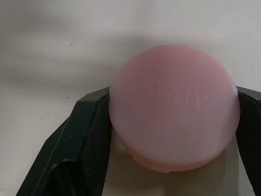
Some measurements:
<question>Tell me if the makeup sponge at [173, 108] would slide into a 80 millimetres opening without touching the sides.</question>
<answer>yep</answer>
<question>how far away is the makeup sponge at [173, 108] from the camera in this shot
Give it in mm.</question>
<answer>78 millimetres</answer>
